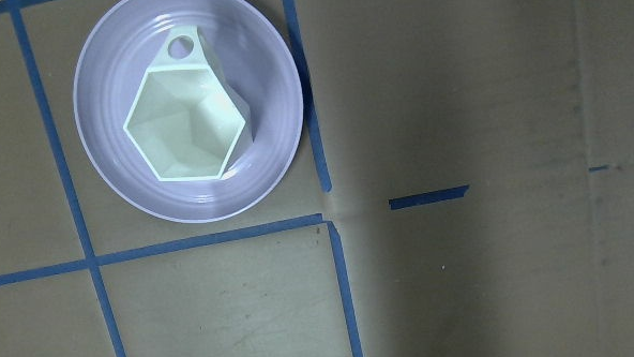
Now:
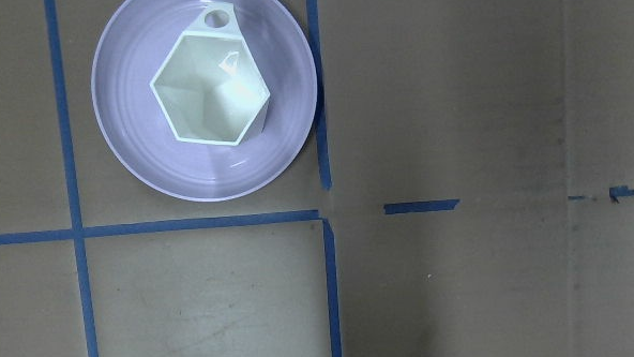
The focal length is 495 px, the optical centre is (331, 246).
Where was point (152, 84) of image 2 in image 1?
[125, 127]
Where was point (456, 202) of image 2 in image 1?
[466, 188]
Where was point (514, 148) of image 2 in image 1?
[524, 123]
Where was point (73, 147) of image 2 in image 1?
[72, 180]
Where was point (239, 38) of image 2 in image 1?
[204, 66]
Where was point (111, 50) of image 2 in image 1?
[90, 80]
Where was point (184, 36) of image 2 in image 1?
[149, 73]
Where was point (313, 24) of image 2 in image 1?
[291, 18]
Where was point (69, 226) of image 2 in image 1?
[82, 257]
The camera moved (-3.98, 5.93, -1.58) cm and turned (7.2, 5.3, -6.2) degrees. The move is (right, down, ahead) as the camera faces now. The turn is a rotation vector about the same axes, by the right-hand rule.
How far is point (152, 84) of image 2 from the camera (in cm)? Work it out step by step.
Same point in image 1: (125, 127)
Lens distortion: small
With the camera's turn undone = (125, 127) rotated by (-7.2, -5.3, 6.2) degrees = (86, 163)
Disparity in y = 163 - 84 = 79 px
Pixels from centre = 163 - 246 = -83 px
Depth = (focal length * move down - pixels from centre * move ahead) / disparity = (495 * 5.93 - (-83) * (-1.58)) / 79 = (2935.35 - 131.14) / 79 = 2804.21 / 79 = 35.5 cm
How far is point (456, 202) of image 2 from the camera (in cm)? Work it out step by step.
Same point in image 1: (466, 188)
Lens distortion: small
With the camera's turn undone = (466, 188) rotated by (-7.2, -5.3, 6.2) degrees = (419, 263)
Disparity in y = 263 - 202 = 61 px
Pixels from centre = 263 - 246 = 17 px
Depth = (focal length * move down - pixels from centre * move ahead) / disparity = (495 * 5.93 - 17 * (-1.58)) / 61 = (2935.35 - (-26.86)) / 61 = 2962.21 / 61 = 48.6 cm
